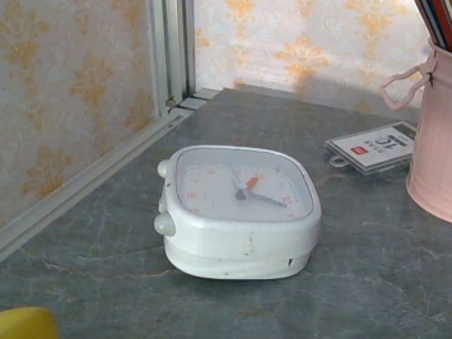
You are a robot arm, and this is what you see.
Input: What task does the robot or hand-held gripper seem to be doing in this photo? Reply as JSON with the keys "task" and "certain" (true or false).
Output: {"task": "approaching or viewing the object in the middle of the surface, perhaps to pick it up", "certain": false}
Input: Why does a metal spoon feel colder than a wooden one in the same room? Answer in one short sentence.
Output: Metal conducts heat away from your hand faster than wood does.
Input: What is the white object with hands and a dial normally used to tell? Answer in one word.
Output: Time
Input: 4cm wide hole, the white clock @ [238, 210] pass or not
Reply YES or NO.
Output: NO
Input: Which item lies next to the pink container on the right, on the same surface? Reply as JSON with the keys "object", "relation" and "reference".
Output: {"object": "flat card or badge with a loop at one end", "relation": "next to", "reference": "pink container"}
